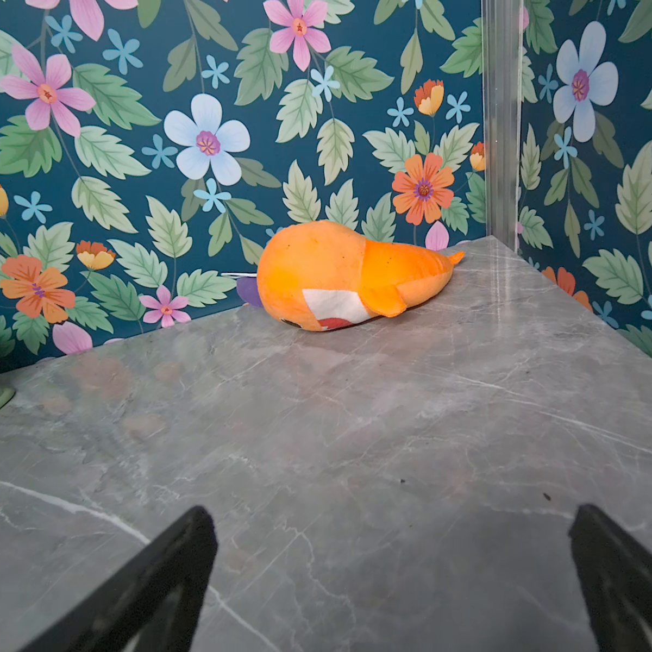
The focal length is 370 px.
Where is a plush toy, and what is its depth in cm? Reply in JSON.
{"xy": [340, 276], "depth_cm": 32.5}
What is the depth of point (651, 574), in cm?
6.9
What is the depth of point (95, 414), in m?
0.349
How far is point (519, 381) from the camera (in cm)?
29.3
